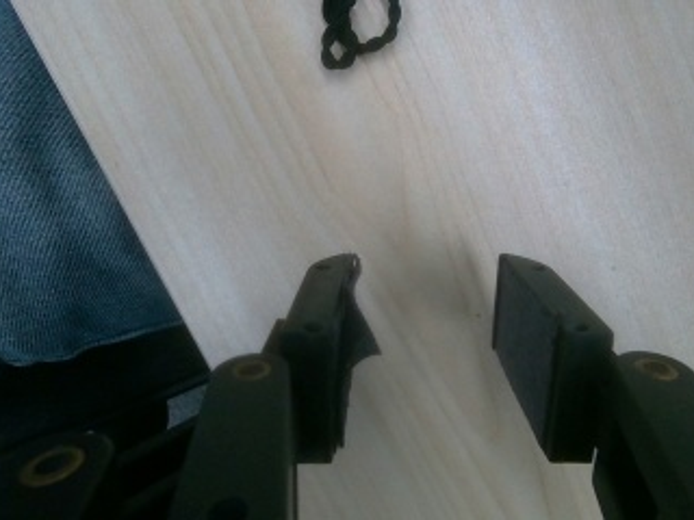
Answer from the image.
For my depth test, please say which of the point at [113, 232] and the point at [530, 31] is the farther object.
The point at [113, 232]
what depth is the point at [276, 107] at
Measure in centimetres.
Roughly 11.8 centimetres
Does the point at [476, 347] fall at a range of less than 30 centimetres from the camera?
Yep
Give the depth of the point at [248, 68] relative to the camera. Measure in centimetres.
Roughly 11.7 centimetres
